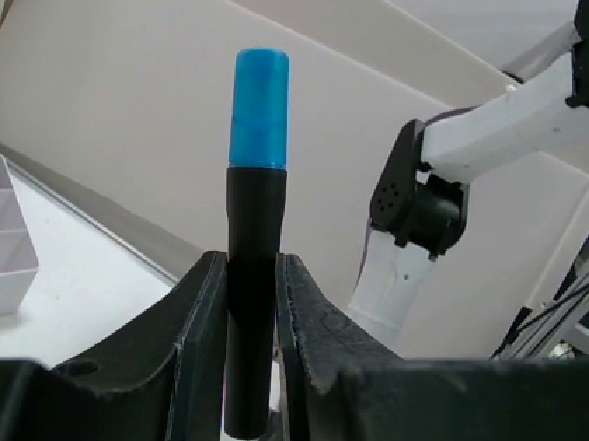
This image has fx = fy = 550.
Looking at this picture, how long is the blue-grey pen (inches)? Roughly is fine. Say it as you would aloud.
four inches
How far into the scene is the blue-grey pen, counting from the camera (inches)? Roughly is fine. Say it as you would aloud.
six inches
